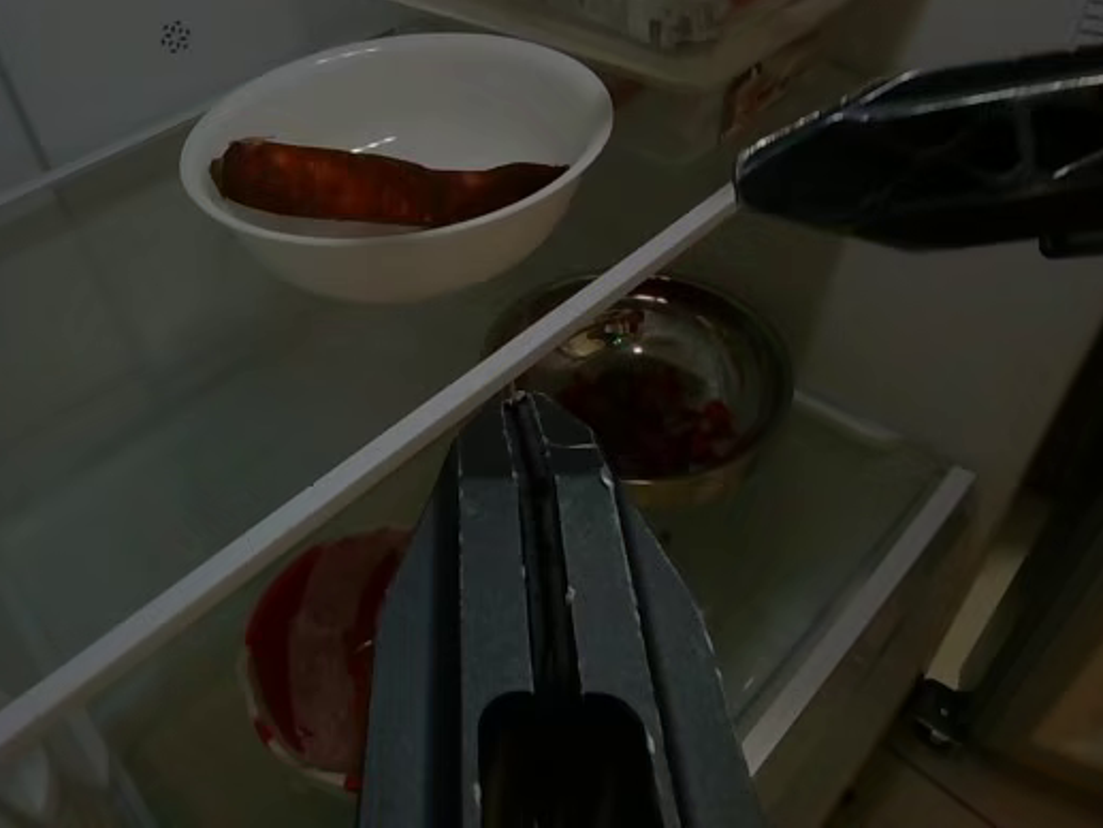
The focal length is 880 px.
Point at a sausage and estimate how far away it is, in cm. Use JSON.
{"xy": [267, 176], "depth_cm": 28.8}
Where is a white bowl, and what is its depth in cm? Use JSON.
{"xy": [438, 101], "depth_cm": 34.3}
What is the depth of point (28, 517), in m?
0.444
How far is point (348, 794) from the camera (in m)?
0.300
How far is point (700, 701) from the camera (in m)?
0.068
